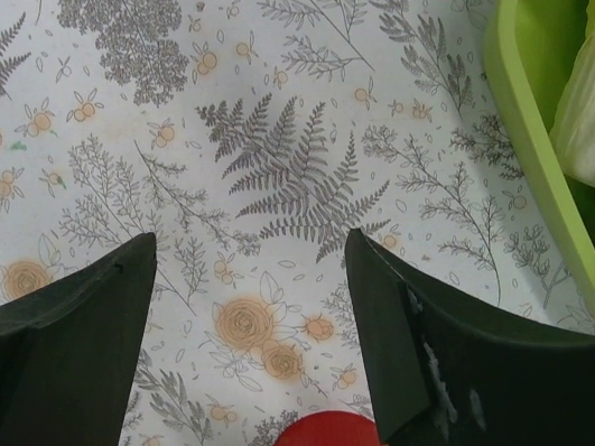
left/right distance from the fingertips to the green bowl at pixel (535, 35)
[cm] Right by 18.6 cm.
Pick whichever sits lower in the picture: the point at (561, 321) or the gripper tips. The point at (561, 321).
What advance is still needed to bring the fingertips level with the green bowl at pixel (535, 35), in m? Approximately 0.182 m.
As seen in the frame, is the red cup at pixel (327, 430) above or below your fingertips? Below.
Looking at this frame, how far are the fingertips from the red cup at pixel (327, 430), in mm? Approximately 242 mm.
